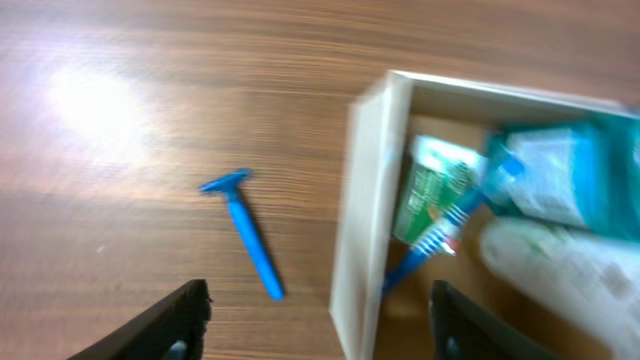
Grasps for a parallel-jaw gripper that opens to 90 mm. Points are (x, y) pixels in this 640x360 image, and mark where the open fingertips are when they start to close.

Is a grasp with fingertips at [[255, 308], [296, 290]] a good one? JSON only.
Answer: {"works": false, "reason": "off_balance"}

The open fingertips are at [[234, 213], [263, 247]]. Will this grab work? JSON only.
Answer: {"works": false, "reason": "too_narrow"}

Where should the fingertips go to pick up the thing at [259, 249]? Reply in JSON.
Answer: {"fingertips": [[233, 248], [270, 227]]}

